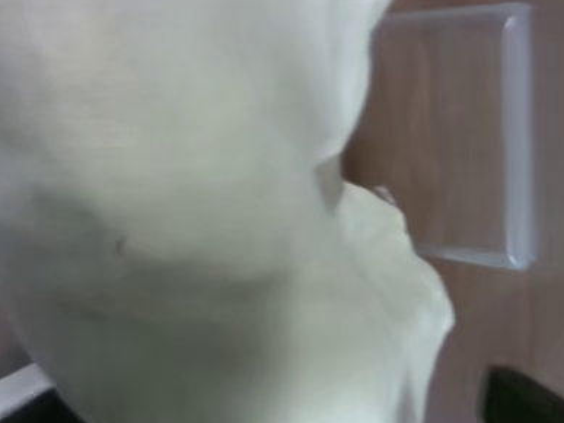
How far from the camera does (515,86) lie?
1.017 ft

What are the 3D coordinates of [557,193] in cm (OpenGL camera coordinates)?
(18.9, 1.2, -31.2)

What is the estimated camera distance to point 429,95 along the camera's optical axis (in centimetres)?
27.2

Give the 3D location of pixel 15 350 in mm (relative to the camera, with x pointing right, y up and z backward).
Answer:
(-93, -49, -170)

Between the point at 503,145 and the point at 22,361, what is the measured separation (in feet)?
1.01

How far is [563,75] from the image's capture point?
0.28m

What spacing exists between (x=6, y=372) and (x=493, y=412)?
6.29 inches

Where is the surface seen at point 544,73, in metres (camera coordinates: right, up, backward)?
(0.169, 0.089, -0.294)

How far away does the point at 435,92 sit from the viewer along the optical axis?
0.27 m

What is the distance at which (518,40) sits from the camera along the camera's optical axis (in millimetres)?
297

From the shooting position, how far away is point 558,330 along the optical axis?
13.73 inches

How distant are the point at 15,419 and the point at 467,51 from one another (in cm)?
29.3

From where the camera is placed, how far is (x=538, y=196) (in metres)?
0.33

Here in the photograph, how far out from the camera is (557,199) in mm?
313

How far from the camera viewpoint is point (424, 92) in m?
0.27
